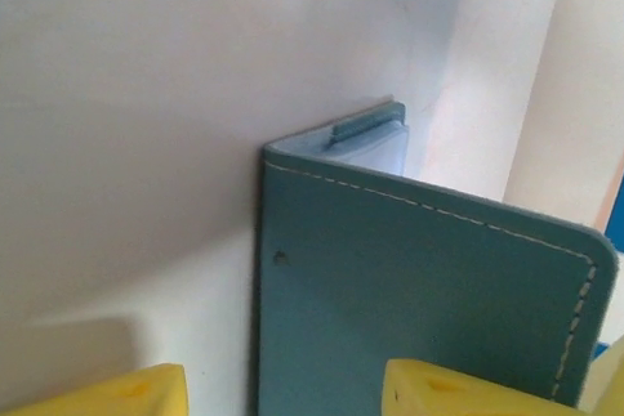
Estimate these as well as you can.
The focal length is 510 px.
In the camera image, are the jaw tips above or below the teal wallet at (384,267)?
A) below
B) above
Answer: A) below
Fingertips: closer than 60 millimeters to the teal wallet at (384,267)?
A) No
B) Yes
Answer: B) Yes
